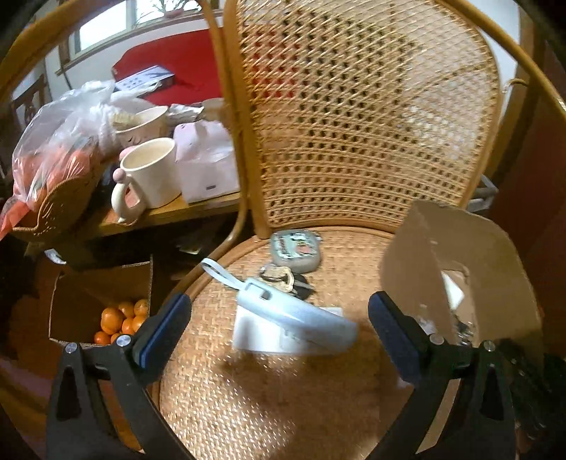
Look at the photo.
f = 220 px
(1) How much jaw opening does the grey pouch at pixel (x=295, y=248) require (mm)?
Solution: Looks like 57 millimetres.
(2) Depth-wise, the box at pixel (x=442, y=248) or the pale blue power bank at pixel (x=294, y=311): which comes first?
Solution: The nearer one is the pale blue power bank.
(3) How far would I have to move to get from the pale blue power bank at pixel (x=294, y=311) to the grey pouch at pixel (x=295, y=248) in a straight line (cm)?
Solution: It's about 8.4 centimetres.
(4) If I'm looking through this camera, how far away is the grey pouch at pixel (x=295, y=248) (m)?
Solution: Roughly 0.245 metres.
